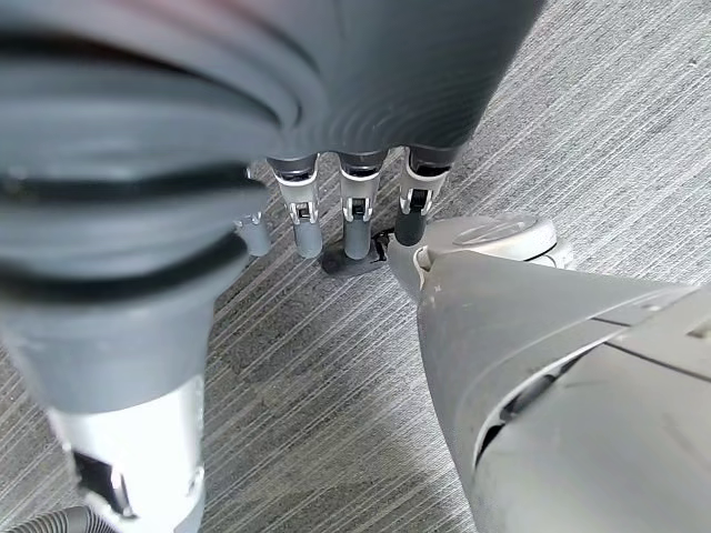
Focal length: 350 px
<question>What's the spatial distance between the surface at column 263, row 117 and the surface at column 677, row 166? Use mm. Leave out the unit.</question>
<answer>662</answer>
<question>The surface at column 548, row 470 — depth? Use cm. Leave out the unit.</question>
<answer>9.8</answer>
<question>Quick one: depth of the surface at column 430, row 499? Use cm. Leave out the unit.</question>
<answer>63.0</answer>
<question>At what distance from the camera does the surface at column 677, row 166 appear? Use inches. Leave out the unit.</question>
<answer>19.2</answer>
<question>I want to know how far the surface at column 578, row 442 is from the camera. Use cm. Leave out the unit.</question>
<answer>9.6</answer>
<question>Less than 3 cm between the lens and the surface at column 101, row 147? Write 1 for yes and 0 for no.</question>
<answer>0</answer>
